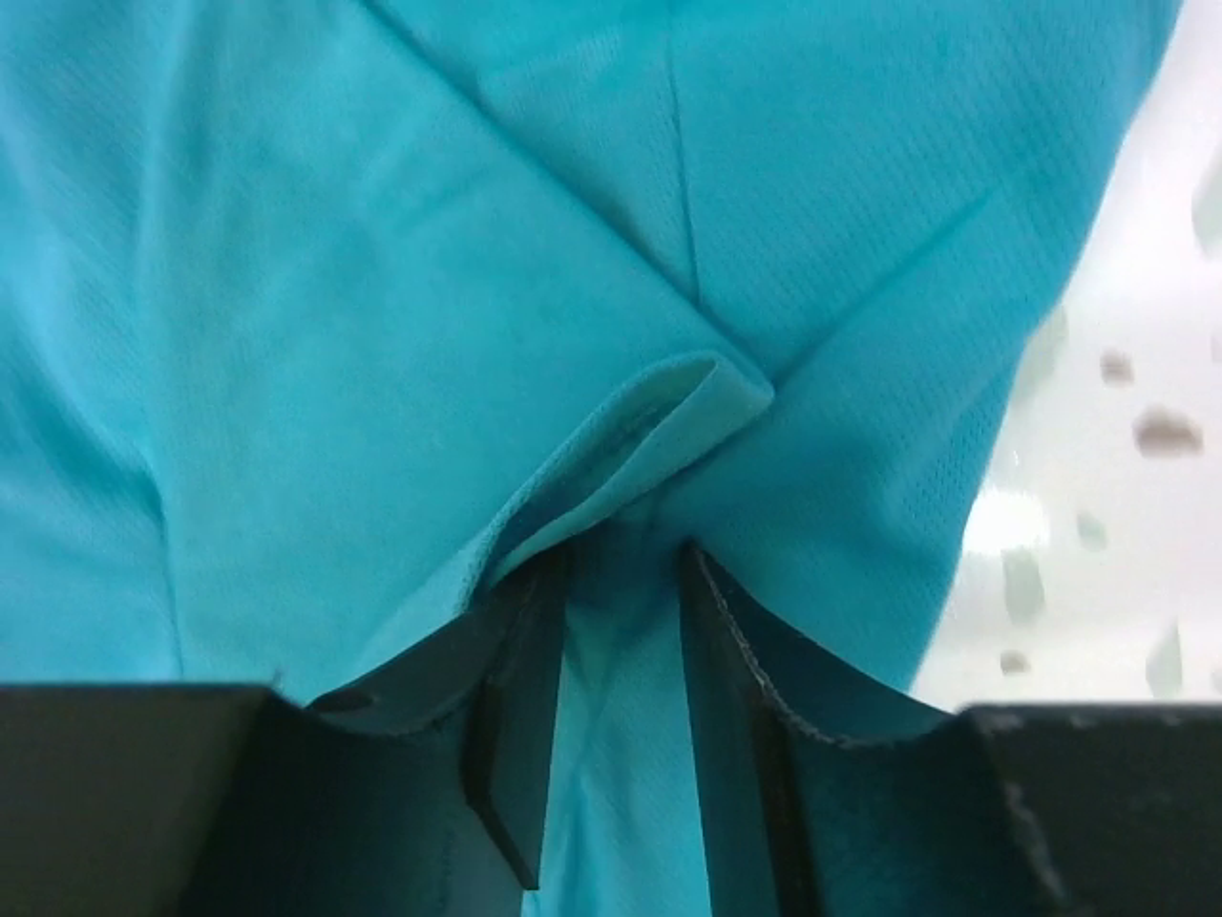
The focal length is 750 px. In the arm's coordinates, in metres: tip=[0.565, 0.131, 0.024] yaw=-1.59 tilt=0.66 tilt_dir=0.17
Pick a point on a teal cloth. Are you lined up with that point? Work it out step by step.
Teal cloth: at (405, 295)
Where the gripper would land, going straight down: (619, 560)
Error right in the picture ≈ -0.039 m
Error up in the picture ≈ 0.051 m
Picture right, in the arm's axes = (cos(yaw), sin(yaw)) = (cos(-1.59), sin(-1.59)) = (-0.019, -1.000)
Picture up, in the arm's axes = (-sin(yaw), cos(yaw)) = (1.000, -0.019)
Move = error right × picture right + error up × picture up = -0.039 × (-0.019, -1.000) + 0.051 × (1.000, -0.019) = (0.052, 0.038) m
New position = tip + move = (0.565, 0.131) + (0.052, 0.038) = (0.617, 0.169) m
Length of the move = √(0.052² + 0.038²) = 0.064 m
Lined up (within 0.02 m)? 0.064 ≥ 0.02, so no
